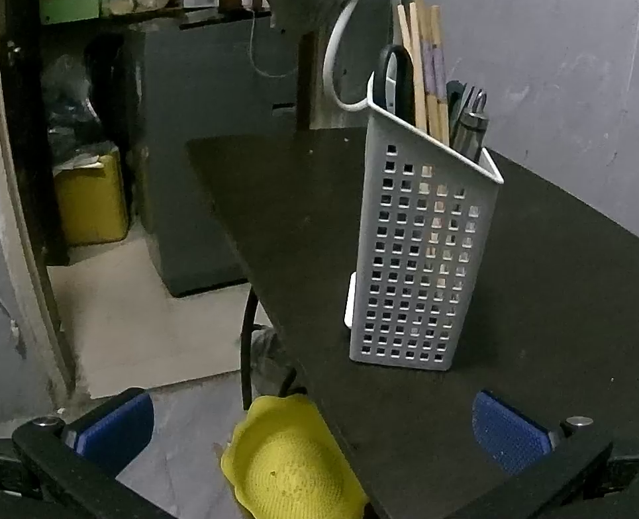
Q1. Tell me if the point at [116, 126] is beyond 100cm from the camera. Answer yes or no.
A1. Yes.

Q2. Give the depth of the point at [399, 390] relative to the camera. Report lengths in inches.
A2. About 12.5in.

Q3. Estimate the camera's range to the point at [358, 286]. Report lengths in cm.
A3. Somewhere near 30.5cm.

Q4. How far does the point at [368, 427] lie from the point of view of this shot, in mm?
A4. Roughly 289mm from the viewpoint.

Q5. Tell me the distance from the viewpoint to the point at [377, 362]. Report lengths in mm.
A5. 333mm.

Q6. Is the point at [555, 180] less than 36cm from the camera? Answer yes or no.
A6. No.

